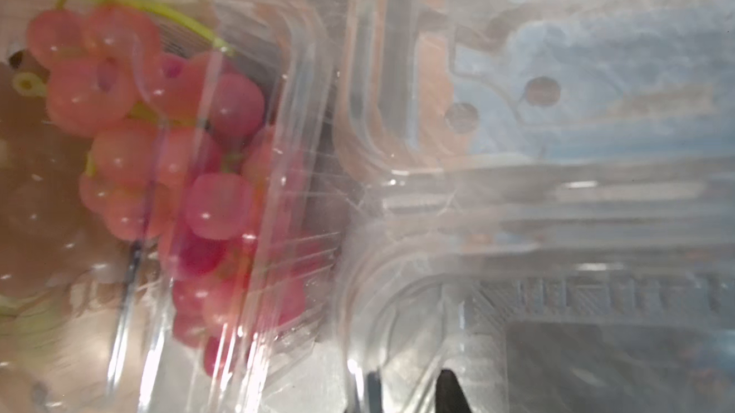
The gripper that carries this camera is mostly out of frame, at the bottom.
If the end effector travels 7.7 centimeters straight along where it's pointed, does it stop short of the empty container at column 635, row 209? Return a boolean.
False
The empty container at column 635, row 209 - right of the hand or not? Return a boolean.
True
